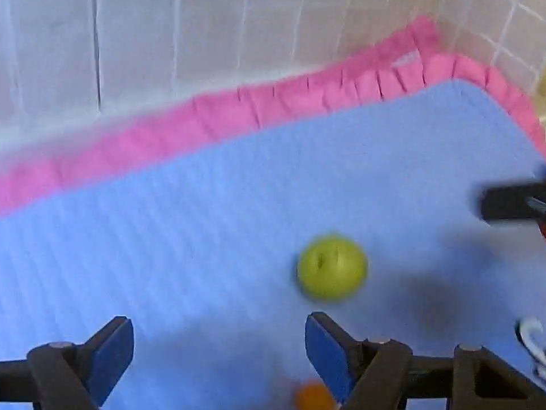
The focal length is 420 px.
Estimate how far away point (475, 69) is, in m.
0.49
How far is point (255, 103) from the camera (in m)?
0.43
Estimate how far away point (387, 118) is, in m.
0.46
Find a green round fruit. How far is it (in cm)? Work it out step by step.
Pixel: (332, 268)
Edge pixels: (332, 235), (332, 300)
Span in the image = 300 - 235 = 65 px
True span ≈ 4.4 cm
Depth = focal length × true span / span in the image = 420 × 4.4 / 65 = 28.4 cm
